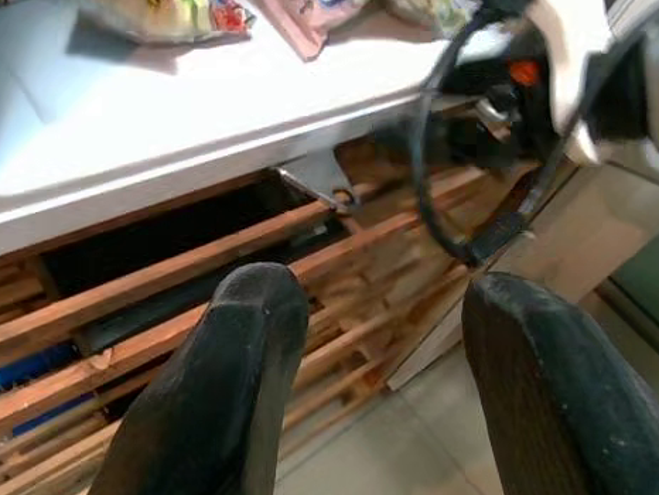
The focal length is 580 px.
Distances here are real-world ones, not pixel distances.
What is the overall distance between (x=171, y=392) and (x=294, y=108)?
0.823 ft

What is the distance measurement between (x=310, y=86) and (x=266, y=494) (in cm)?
26.6

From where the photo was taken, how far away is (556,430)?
6.4 centimetres

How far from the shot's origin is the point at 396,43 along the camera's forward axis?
36.1cm

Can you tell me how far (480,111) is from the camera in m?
0.305

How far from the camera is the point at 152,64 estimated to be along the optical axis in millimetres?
284

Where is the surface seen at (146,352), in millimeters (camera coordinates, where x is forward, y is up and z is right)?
(254, -47, -81)

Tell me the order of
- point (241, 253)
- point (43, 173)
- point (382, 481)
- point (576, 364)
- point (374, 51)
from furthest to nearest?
point (382, 481), point (374, 51), point (241, 253), point (43, 173), point (576, 364)

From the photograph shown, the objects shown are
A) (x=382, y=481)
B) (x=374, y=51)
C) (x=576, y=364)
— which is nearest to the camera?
(x=576, y=364)

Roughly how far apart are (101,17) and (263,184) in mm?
121

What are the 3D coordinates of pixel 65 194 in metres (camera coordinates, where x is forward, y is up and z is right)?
(0.231, 0.021, -0.107)

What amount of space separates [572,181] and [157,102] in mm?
439

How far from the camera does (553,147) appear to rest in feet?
0.894

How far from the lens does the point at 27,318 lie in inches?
8.82

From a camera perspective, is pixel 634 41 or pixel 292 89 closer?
pixel 634 41

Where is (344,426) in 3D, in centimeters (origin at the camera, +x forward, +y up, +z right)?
(89.8, -27.9, 2.3)

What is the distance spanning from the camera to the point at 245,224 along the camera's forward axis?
326mm

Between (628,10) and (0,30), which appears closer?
(0,30)

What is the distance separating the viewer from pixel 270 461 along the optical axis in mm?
76

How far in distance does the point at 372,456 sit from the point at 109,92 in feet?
2.486

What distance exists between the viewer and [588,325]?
0.244 feet

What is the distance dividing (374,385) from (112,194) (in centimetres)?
73.7
